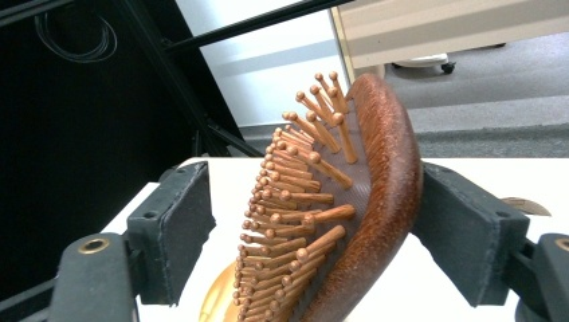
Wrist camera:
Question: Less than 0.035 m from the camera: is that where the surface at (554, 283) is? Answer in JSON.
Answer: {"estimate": false}

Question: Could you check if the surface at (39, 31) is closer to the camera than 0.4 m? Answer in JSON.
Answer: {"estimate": false}

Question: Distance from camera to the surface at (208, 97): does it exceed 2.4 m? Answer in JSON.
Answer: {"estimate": false}

